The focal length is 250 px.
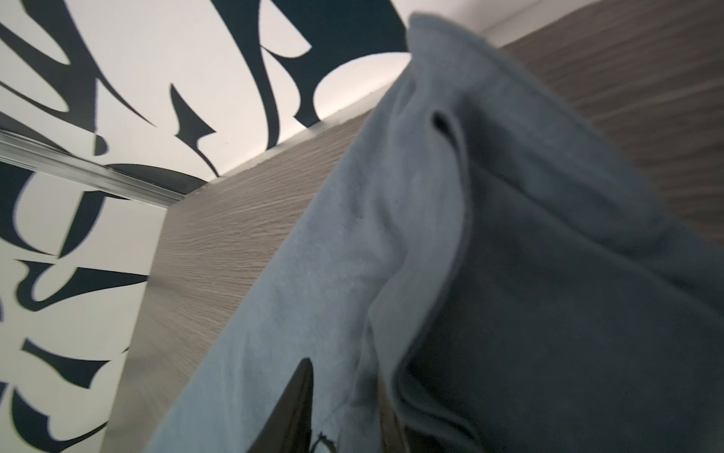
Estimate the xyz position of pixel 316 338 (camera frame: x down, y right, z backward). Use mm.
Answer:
(52, -16, -128)

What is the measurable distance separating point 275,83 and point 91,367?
55.2 cm

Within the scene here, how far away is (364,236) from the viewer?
0.398ft

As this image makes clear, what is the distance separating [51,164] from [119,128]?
206 mm

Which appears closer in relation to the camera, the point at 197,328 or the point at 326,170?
the point at 326,170

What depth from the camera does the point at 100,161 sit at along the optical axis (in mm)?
406

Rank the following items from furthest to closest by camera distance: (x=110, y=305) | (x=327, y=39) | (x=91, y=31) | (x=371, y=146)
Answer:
(x=110, y=305) > (x=91, y=31) > (x=327, y=39) > (x=371, y=146)

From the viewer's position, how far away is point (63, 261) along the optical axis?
1.347ft

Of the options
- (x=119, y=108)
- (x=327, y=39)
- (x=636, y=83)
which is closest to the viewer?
(x=636, y=83)

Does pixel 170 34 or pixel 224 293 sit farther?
pixel 224 293

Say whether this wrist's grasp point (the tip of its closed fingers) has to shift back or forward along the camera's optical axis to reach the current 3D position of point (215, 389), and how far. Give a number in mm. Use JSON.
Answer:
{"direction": "forward", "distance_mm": 83}

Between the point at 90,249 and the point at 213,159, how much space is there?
0.310 m

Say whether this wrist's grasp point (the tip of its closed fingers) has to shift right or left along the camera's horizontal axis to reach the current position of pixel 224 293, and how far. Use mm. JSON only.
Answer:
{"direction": "left", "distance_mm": 105}

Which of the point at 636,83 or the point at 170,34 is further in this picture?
the point at 170,34

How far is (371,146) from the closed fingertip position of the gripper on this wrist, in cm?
9.8

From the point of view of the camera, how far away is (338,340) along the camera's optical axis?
0.119m

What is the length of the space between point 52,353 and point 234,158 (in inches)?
16.77

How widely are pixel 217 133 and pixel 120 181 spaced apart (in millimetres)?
309

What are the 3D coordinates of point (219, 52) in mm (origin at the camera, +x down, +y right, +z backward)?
(-115, -91, -178)

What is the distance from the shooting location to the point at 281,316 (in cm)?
14.7

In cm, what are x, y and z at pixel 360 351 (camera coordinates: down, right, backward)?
(4.9, 0.5, -10.9)

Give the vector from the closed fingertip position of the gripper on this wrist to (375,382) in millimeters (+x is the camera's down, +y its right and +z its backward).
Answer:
(6, 12, -6)

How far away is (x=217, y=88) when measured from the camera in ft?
0.691

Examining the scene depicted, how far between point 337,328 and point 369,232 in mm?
45

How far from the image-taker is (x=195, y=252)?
29.7 centimetres

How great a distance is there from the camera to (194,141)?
0.976 feet

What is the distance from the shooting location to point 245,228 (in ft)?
0.734
